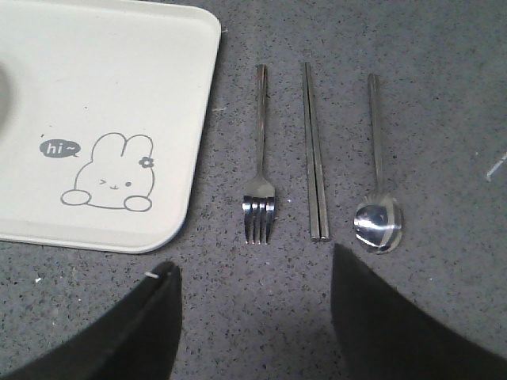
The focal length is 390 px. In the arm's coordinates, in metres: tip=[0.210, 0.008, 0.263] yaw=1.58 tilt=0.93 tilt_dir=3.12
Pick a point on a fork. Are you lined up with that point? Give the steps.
Fork: at (259, 191)
Going straight down, the gripper lands at: (255, 365)
Offset right in the image ≈ 0.006 m
Offset up in the image ≈ 0.123 m
Image right, in the arm's axes = (cos(yaw), sin(yaw)) = (cos(1.58), sin(1.58)) = (-0.009, 1.000)
Image up, in the arm's axes = (-sin(yaw), cos(yaw)) = (-1.000, -0.009)
Move = offset right × image right + offset up × image up = 0.006 × (-0.009, 1.000) + 0.123 × (-1.000, -0.009) = (-0.123, 0.005) m
New position = tip + move = (0.210, 0.008) + (-0.123, 0.005) = (0.087, 0.013) m
Length of the move = √((-0.123)² + 0.005²) = 0.123 m
Lined up (within 0.02 m)? 0.123 ≥ 0.02, so no
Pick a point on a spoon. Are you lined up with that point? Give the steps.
Spoon: at (379, 215)
Going straight down, the gripper lands at: (255, 365)
Offset right in the image ≈ 0.098 m
Offset up in the image ≈ 0.103 m
Image right, in the arm's axes = (cos(yaw), sin(yaw)) = (cos(1.58), sin(1.58)) = (-0.009, 1.000)
Image up, in the arm's axes = (-sin(yaw), cos(yaw)) = (-1.000, -0.009)
Move = offset right × image right + offset up × image up = 0.098 × (-0.009, 1.000) + 0.103 × (-1.000, -0.009) = (-0.104, 0.097) m
New position = tip + move = (0.210, 0.008) + (-0.104, 0.097) = (0.106, 0.105) m
Length of the move = √((-0.104)² + 0.097²) = 0.142 m
Lined up (within 0.02 m)? 0.142 ≥ 0.02, so no
